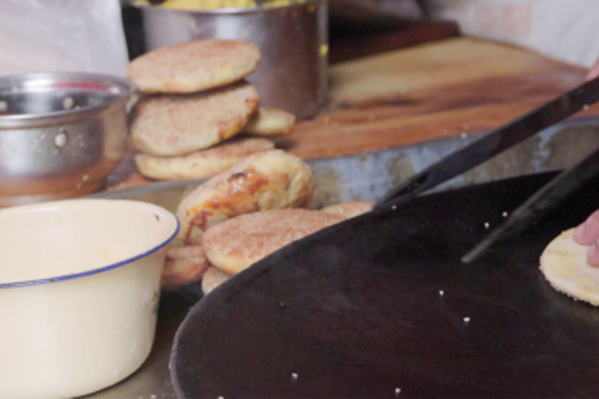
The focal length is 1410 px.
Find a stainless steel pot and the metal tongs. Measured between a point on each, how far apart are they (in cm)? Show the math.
Stainless steel pot: pixel (267, 31), depth ≈ 126.8 cm
Metal tongs: pixel (573, 102), depth ≈ 108.6 cm
Difference across the image ≈ 27.1 cm
Depth difference = 126.8 − 108.6 = 18.2 cm
Straight-line distance = √(difference across the image² + depth difference²) = √(27.1² + 18.2²) = 32.6 cm
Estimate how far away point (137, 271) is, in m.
0.919
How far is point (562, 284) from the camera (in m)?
0.935
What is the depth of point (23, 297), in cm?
88.2
